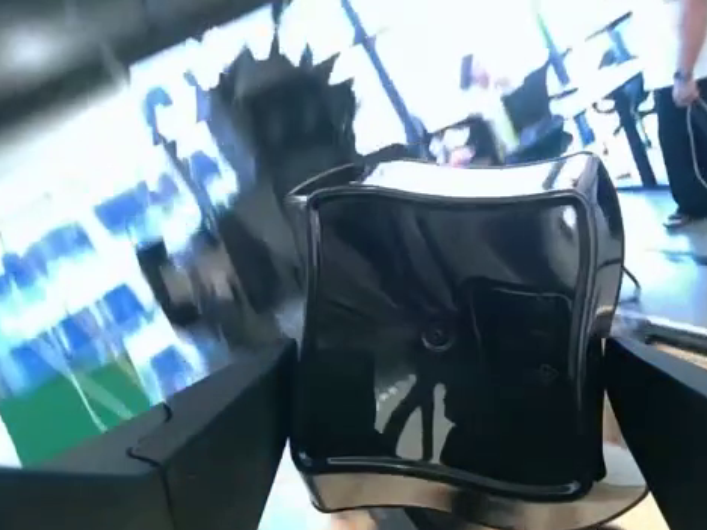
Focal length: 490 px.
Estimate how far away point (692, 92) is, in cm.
204.3
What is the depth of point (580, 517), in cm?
9.9
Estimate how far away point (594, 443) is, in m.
0.094
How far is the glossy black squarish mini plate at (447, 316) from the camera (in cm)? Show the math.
Actual size ~ 6.2 cm
Edges: (299, 355), (606, 342)
Apparent size = sqrt((606 - 299)**2 + (355 - 342)**2) = 307 px
Depth = focal length * actual size / apparent size = 490 * 6.2 / 307 = 9.9 cm
